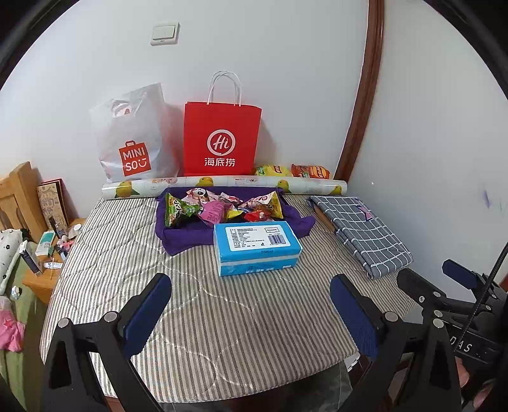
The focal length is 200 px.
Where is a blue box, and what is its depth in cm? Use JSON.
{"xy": [251, 246], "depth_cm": 33.9}
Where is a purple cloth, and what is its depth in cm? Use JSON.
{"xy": [194, 234], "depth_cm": 38.4}
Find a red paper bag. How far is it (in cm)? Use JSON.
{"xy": [219, 132], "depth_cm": 52.5}
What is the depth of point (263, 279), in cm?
35.4
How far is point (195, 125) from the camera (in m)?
0.496
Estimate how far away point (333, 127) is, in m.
0.717
